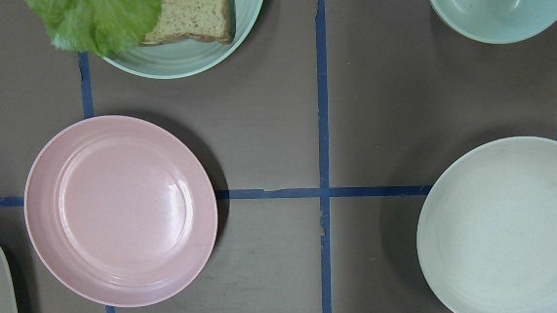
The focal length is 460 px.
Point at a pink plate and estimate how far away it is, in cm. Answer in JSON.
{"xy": [119, 212], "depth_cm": 49.4}
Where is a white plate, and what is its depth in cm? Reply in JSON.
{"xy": [519, 232], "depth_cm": 48.1}
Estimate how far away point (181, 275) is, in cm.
49.3
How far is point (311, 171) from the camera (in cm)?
48.6
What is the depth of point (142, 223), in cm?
49.6
